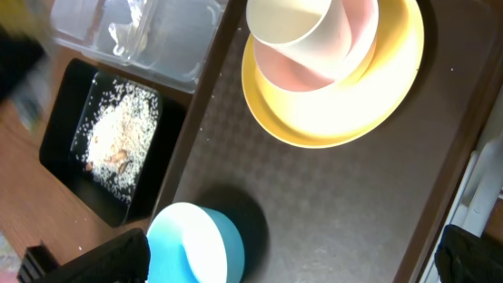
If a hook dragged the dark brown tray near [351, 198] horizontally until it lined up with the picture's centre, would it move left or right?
left
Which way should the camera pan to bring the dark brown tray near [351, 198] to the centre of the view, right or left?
right
